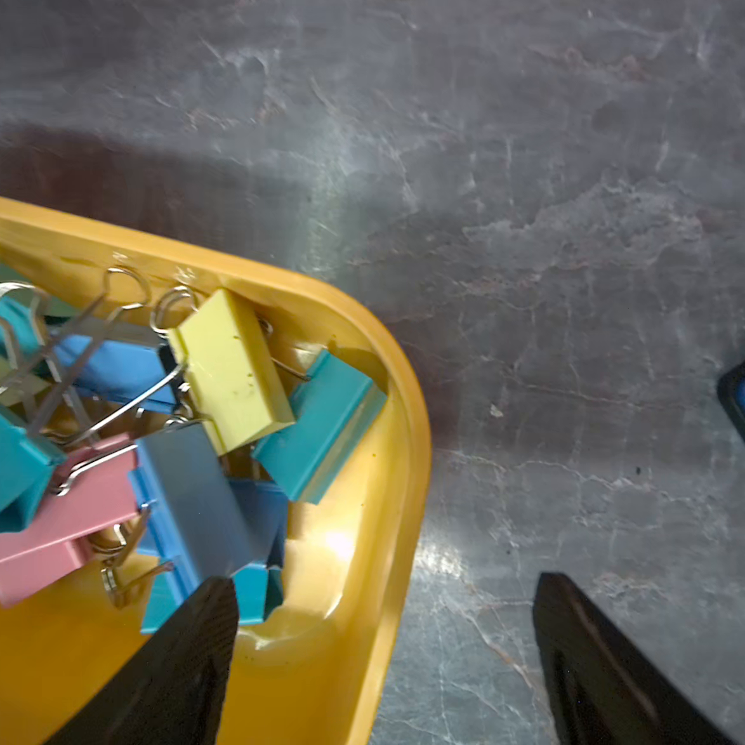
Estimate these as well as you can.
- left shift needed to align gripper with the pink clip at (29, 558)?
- yes
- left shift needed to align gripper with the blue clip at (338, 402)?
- yes
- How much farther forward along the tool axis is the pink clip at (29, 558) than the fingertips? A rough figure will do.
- The remaining forward travel before the fingers are even with the pink clip at (29, 558) is 6 centimetres.
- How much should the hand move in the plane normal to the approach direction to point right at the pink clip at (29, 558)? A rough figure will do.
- To line the gripper up with the pink clip at (29, 558) in its own frame, it should move 14 centimetres to the left and 6 centimetres down.
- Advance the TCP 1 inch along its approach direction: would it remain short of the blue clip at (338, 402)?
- yes
